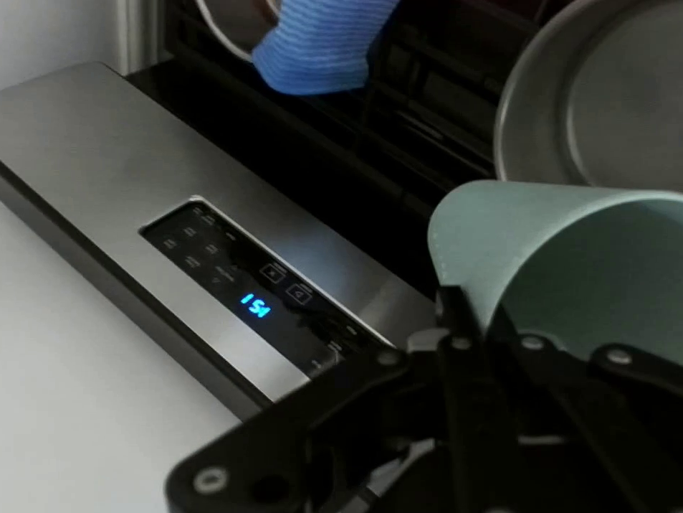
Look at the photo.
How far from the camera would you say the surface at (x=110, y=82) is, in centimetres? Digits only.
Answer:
58.9
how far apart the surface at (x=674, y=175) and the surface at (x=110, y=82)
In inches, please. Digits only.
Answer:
21.8
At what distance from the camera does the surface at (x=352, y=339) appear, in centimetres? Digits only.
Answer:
43.2
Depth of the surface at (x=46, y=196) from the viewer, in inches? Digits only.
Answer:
18.5
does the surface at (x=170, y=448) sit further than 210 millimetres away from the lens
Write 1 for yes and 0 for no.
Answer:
1
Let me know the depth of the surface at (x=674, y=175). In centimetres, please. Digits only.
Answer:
36.9
